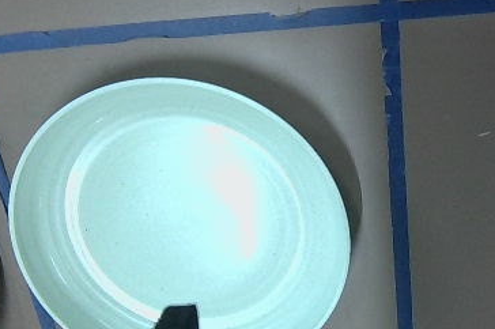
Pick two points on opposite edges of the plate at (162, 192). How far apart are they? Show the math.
Actual size: about 19.5 cm
Edge pixels: (9, 197), (348, 256)
Size in pixels = sqrt((348 - 9)^2 + (256 - 197)^2) = 344 px
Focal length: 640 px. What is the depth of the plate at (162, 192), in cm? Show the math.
Depth = focal length * actual size / size in pixels = 640 * 19.5 / 344 = 36.3 cm
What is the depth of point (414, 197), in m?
0.377
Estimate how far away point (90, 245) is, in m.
0.389
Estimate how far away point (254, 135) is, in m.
0.354
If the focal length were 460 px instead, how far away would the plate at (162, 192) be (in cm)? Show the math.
Depth = focal length * actual size / size in pixels = 460 * 19.5 / 344 = 26.1 cm
